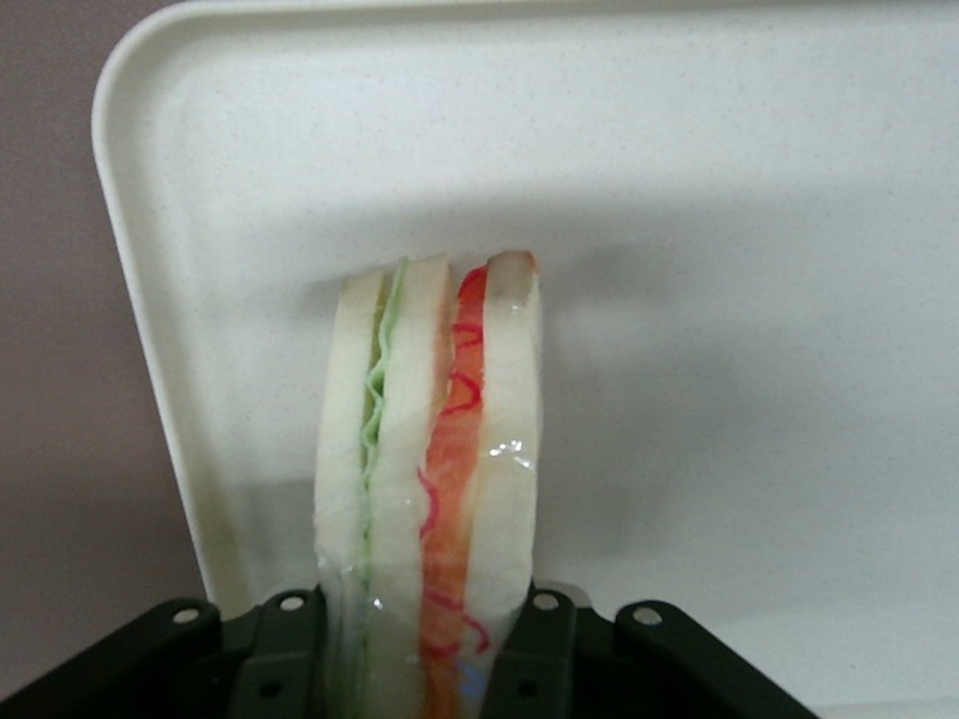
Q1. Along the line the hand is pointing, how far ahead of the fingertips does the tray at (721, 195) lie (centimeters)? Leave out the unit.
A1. 1.7

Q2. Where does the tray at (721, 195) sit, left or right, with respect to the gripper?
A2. right

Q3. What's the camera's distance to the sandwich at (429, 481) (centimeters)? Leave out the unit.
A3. 11.2

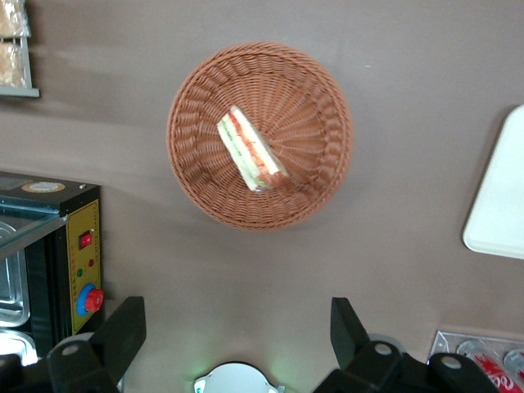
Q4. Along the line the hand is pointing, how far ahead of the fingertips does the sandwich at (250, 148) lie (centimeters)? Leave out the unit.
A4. 31.8

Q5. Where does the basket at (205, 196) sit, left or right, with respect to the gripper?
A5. left

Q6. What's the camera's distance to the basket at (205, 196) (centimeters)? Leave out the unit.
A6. 54.4

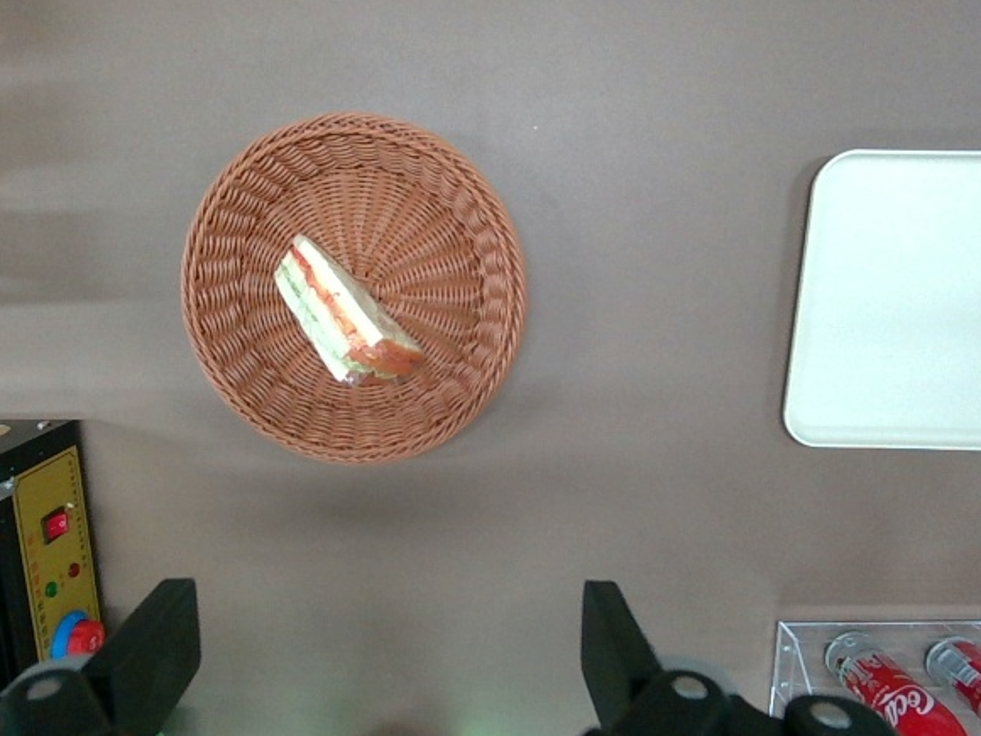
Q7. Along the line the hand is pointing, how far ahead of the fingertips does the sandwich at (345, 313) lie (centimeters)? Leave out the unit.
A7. 35.5

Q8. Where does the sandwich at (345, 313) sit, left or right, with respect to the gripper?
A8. left

